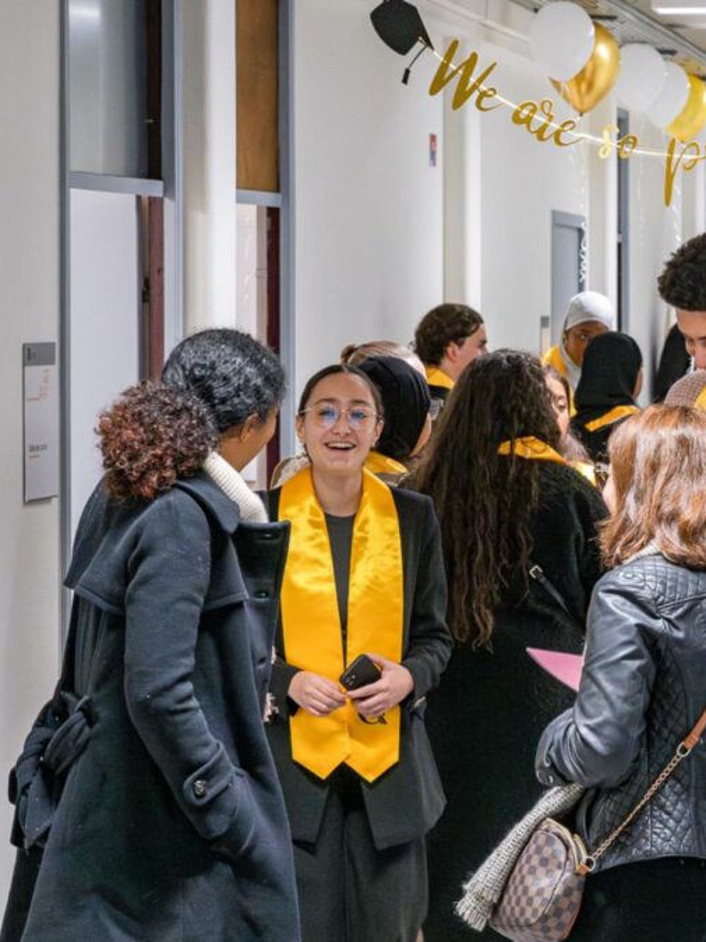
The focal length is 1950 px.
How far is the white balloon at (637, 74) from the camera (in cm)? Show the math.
Edges: (638, 43), (638, 113)
True size ≈ 33.0 cm
Size in the image = 113 − 43 = 70 px
Depth = focal length × true size ÷ size in the image = 1950 × 33.0 ÷ 70 = 919.3 cm
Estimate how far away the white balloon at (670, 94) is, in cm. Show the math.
Edges: (682, 67), (658, 127)
True size ≈ 32.4 cm
Size in the image = √((682 − 658)² + (127 − 67)²) = 65 px
Depth = focal length × true size ÷ size in the image = 1950 × 32.4 ÷ 65 = 972.0 cm
